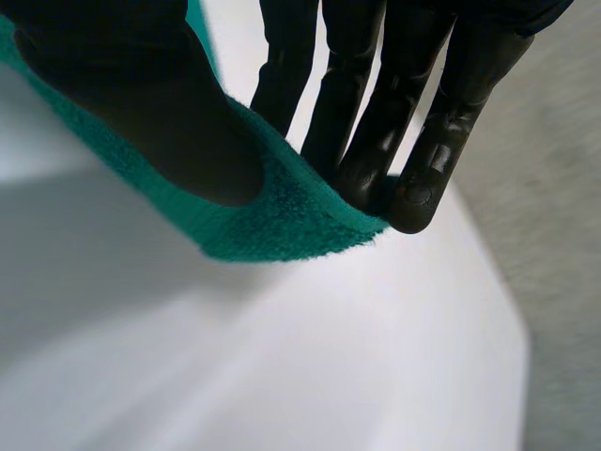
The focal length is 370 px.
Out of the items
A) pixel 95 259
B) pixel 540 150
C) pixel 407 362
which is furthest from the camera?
pixel 540 150

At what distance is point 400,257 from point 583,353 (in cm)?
44.2

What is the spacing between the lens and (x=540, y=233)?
56.9 centimetres

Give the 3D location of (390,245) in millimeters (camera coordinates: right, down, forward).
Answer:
(95, 24, 378)

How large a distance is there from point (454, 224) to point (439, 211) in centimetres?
4.8

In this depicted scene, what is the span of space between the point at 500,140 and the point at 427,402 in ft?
1.376

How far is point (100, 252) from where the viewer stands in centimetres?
17.1

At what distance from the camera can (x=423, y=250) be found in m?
0.437

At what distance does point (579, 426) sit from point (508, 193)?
42.2 centimetres

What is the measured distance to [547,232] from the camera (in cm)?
56.4

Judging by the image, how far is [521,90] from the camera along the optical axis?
52.6 cm

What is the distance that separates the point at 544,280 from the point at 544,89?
0.960 feet

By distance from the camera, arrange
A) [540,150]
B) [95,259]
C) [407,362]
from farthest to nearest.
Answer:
1. [540,150]
2. [407,362]
3. [95,259]

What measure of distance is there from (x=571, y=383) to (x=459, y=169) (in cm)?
40.3

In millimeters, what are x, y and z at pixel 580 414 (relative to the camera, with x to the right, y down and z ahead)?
(477, 324, 618)

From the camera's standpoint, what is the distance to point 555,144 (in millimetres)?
524

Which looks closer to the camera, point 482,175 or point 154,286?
point 154,286

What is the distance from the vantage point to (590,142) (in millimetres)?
503

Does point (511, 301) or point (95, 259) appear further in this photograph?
point (511, 301)

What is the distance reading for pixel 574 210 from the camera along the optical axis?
537mm

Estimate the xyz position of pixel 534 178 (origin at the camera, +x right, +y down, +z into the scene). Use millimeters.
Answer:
(357, -67, 551)

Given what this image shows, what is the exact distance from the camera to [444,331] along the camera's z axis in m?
0.394

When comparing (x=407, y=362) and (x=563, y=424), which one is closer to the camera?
(x=407, y=362)
